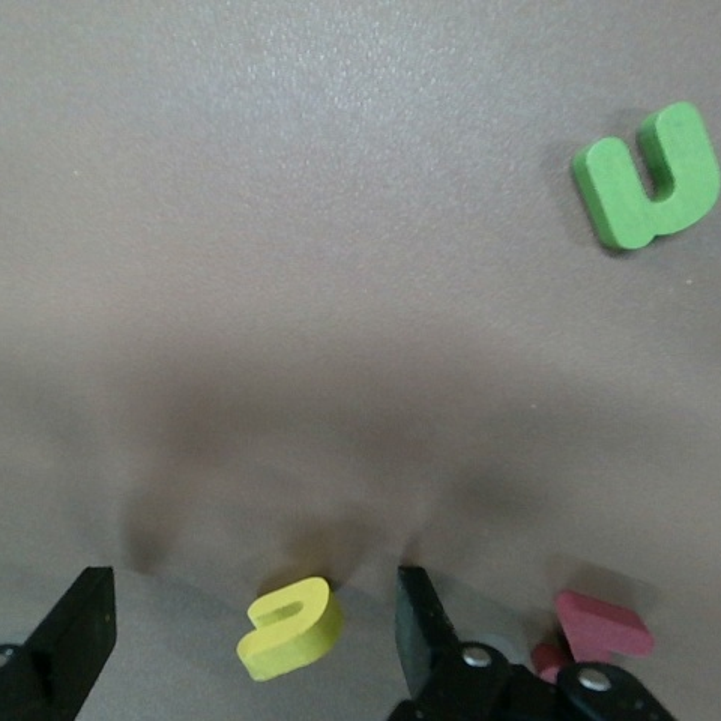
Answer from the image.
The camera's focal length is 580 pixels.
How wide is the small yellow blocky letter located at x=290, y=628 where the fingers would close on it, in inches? 1.0 inches
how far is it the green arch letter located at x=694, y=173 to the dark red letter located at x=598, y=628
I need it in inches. 4.1 inches
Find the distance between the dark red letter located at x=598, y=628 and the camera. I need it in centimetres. 13.7 centimetres
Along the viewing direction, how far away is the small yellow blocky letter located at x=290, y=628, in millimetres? 134 millimetres
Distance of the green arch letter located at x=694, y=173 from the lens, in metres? 0.116 metres
